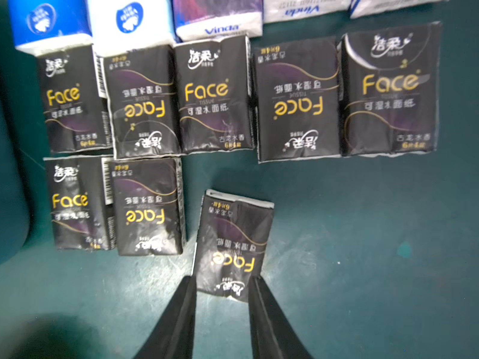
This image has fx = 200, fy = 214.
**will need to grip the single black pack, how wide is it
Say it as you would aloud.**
Four centimetres.

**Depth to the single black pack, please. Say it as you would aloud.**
Thirteen centimetres.

